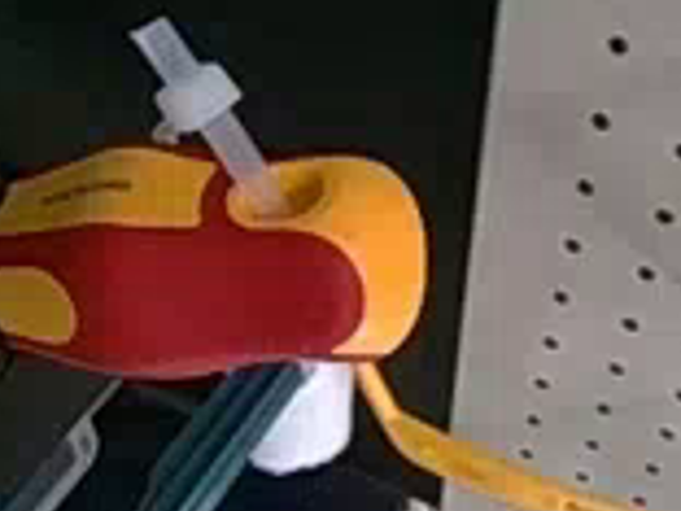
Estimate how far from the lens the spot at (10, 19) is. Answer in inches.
17.2

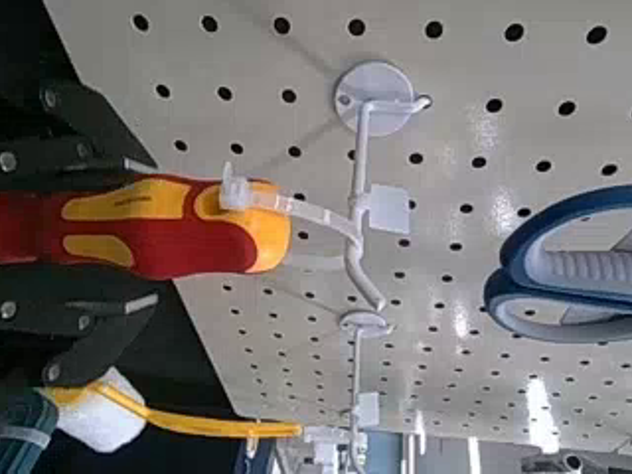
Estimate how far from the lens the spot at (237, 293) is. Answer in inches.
11.8

